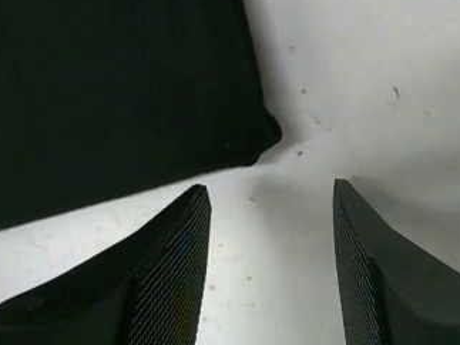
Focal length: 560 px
How much does the wrist need to advance for the fingertips to be even with the black cloth at (44, 56)? About 0.080 m.
From the wrist camera, does the black cloth at (44, 56) show up left or right of the gripper? Left.
